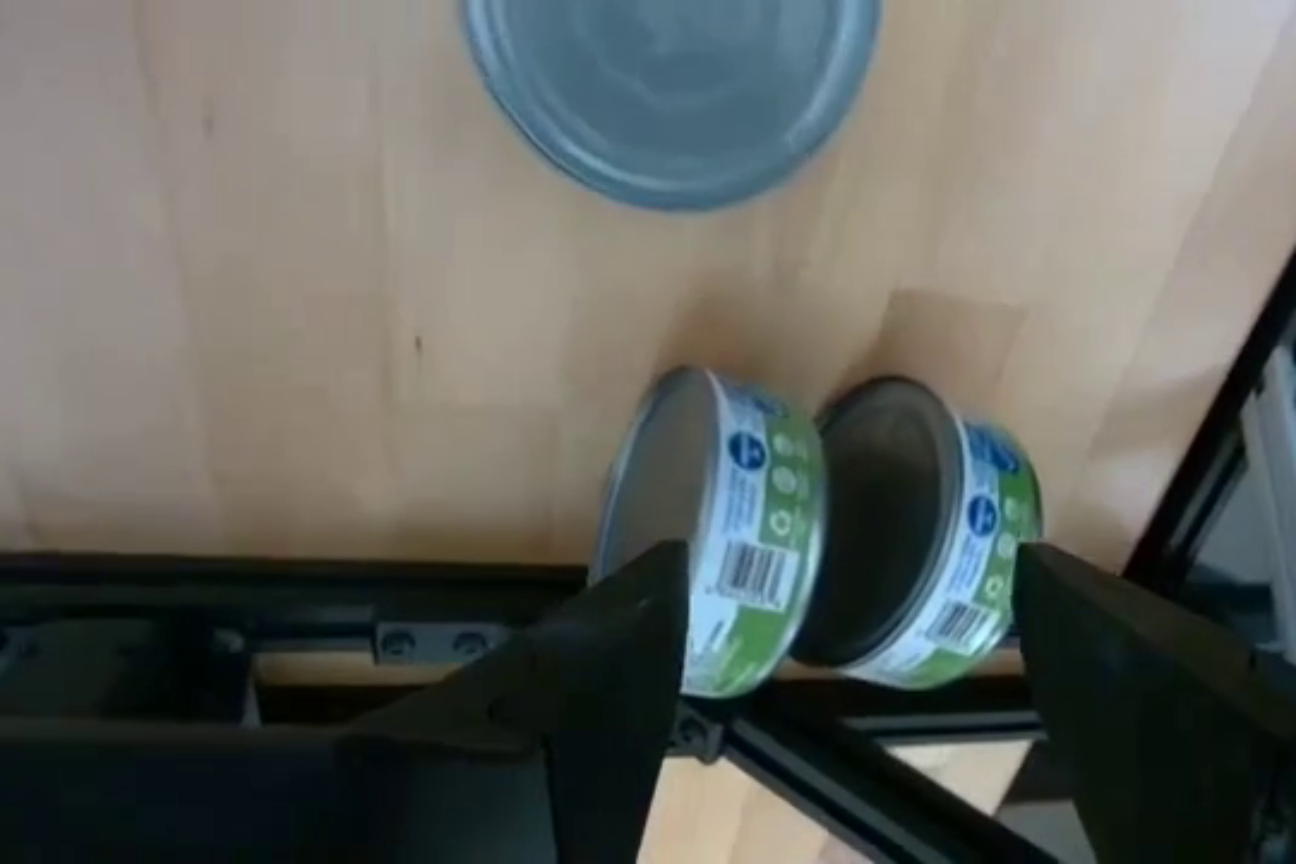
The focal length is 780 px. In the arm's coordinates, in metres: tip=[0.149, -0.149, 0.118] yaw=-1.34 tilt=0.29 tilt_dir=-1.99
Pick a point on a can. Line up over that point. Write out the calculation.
Can: at (716, 483)
Going straight down, the gripper lands at: (688, 283)
Gap right in the picture ≈ -0.004 m
Gap up in the picture ≈ -0.027 m
Picture right, in the arm's axes = (cos(yaw), sin(yaw)) = (cos(-1.34), sin(-1.34)) = (0.229, -0.973)
Picture up, in the arm's axes = (-sin(yaw), cos(yaw)) = (0.973, 0.229)
Move = gap right * picture right + gap up * picture up = -0.004 * (0.229, -0.973) + (-0.027) * (0.973, 0.229) = (-0.027, -0.002) m
Target = tip + move = (0.149, -0.149) + (-0.027, -0.002) = (0.122, -0.151) m
Distance to move = sqrt((-0.027)^2 + (-0.002)^2) = 0.027 m
Already lined up (within 0.02 m)? 0.027 >= 0.02, so no
